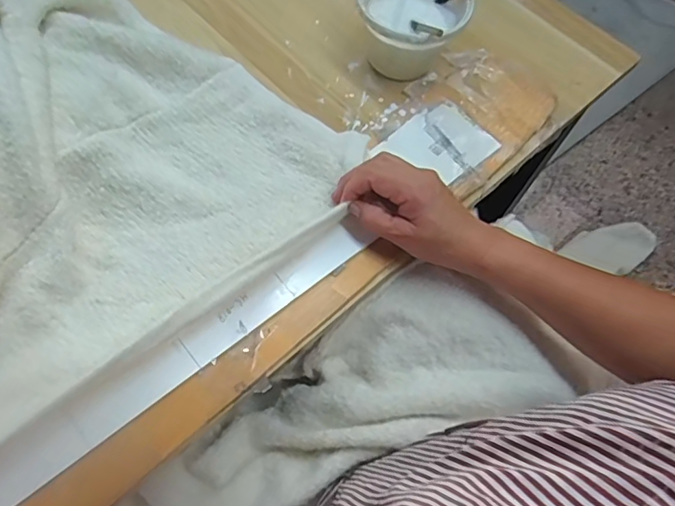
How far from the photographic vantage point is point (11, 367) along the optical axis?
0.386 metres

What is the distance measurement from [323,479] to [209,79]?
39.9 cm

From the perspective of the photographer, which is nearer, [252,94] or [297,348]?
[297,348]

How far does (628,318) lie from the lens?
1.422ft

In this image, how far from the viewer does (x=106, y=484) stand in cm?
37.8

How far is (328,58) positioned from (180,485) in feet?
1.487

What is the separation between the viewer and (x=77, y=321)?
0.416 metres

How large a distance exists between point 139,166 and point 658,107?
1519mm

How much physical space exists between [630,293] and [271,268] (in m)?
0.290

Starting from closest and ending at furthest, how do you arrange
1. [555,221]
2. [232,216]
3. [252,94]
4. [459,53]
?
[232,216], [252,94], [459,53], [555,221]

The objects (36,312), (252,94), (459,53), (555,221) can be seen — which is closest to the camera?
(36,312)

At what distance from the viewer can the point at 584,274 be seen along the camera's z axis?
1.478 ft

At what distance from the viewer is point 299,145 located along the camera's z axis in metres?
0.515

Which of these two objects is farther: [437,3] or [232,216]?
[437,3]

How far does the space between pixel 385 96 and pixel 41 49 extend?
33.5cm

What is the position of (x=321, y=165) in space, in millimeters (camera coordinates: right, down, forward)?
(-16, -81, 503)

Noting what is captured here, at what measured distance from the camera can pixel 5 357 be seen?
1.280 feet

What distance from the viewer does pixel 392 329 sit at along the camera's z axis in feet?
1.617

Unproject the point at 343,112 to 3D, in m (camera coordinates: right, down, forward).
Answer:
(0.005, -0.145, 0.558)

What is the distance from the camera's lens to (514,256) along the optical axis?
45.4 cm

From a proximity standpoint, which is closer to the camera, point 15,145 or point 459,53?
point 15,145

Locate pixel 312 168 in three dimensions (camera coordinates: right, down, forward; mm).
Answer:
(-24, -79, 504)

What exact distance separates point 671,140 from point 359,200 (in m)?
1.367
